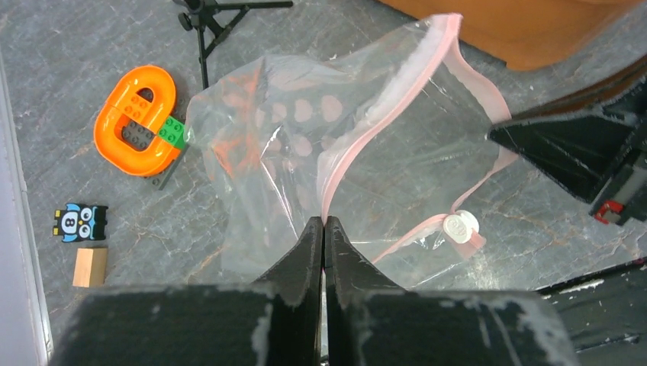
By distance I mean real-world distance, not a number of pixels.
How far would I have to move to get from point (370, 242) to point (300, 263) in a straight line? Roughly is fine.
Around 31 cm.

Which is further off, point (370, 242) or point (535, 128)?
Point (370, 242), it's more distant.

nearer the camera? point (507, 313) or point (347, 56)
Point (507, 313), I think.

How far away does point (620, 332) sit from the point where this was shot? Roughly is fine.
Around 34 cm.

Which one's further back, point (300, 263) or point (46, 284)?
It's point (46, 284).

